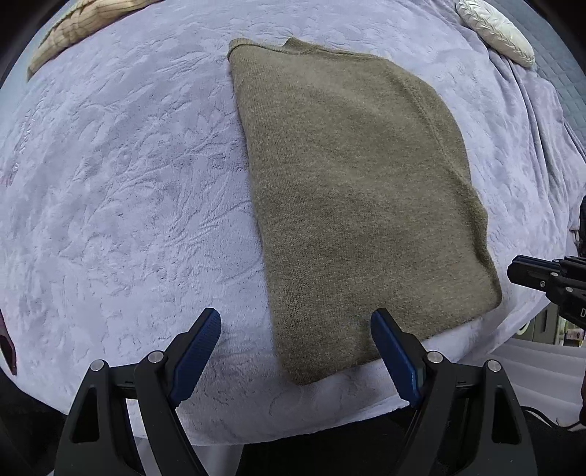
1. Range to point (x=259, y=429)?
Approx. 131 millimetres
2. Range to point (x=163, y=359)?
Approx. 68 millimetres
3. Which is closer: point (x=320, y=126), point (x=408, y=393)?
Point (x=408, y=393)
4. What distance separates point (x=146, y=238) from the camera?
Approx. 146 millimetres
